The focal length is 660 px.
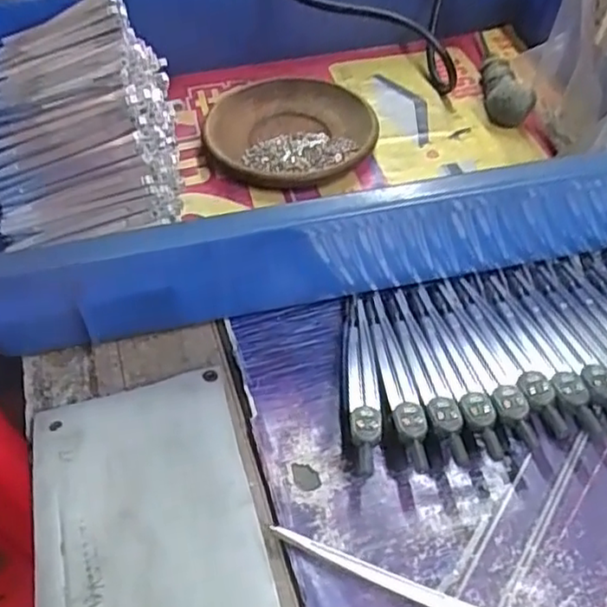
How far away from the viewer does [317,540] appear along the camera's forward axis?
27.8cm

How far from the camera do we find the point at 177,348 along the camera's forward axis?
350 mm

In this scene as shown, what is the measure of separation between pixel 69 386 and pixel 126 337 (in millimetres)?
39

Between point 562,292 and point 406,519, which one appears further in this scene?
point 562,292

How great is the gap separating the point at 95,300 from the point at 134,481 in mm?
89

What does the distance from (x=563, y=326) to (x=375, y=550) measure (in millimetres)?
155

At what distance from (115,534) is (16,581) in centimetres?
54.2

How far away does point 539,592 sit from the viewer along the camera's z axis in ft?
0.875

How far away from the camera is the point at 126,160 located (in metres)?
0.365

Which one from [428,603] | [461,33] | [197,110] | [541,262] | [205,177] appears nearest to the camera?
[428,603]

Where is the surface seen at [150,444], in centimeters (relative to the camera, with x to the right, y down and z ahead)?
(-7.2, 6.6, 30.3)

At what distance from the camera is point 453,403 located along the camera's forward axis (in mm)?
304

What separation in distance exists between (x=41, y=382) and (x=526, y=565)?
0.244m

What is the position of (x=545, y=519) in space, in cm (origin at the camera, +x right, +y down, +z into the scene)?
(10.4, 9.3, 28.9)

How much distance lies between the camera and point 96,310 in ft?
1.058

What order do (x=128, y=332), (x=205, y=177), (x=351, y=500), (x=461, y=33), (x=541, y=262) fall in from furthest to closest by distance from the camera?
(x=461, y=33)
(x=205, y=177)
(x=541, y=262)
(x=128, y=332)
(x=351, y=500)

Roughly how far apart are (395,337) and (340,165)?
0.436 feet

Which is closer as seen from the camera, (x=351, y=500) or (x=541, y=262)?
(x=351, y=500)

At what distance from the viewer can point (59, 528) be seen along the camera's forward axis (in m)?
0.274

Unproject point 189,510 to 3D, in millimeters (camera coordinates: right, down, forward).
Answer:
(-49, 89, 280)

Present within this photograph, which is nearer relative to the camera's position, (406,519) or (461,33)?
(406,519)

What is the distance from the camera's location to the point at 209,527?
0.275 m

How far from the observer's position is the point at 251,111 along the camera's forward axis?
0.471m
